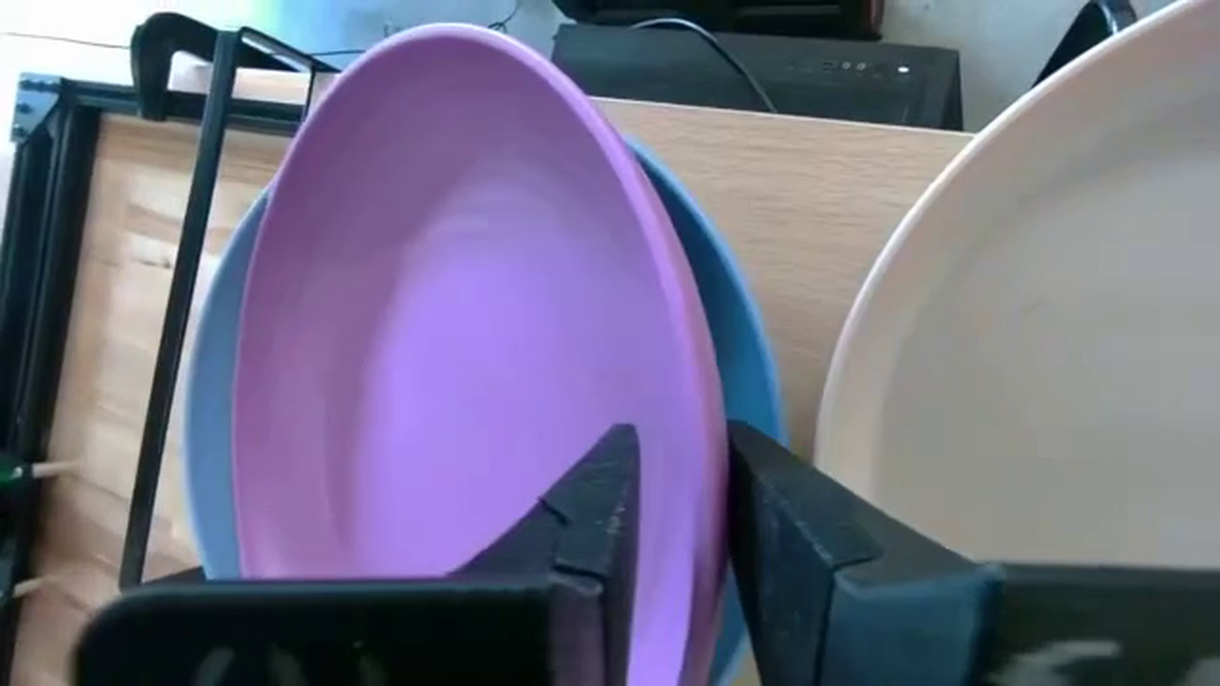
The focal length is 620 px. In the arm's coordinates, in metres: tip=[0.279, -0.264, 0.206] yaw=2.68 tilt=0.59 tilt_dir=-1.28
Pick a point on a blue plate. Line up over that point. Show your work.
Blue plate: at (752, 382)
Spot straight below the gripper: (698, 443)
Offset right in the image ≈ 0.006 m
Offset up in the image ≈ 0.012 m
Image right, in the arm's axes = (cos(yaw), sin(yaw)) = (cos(2.68), sin(2.68)) = (-0.895, 0.445)
Image up, in the arm's axes = (-sin(yaw), cos(yaw)) = (-0.445, -0.895)
Move = offset right · image right + offset up · image up = 0.006 · (-0.895, 0.445) + 0.012 · (-0.445, -0.895) = (-0.011, -0.008) m
New position = tip + move = (0.279, -0.264) + (-0.011, -0.008) = (0.268, -0.272) m
Distance to move = √((-0.011)² + (-0.008)²) = 0.014 m
Lined up already (within 0.02 m)? 0.014 < 0.02, so yes
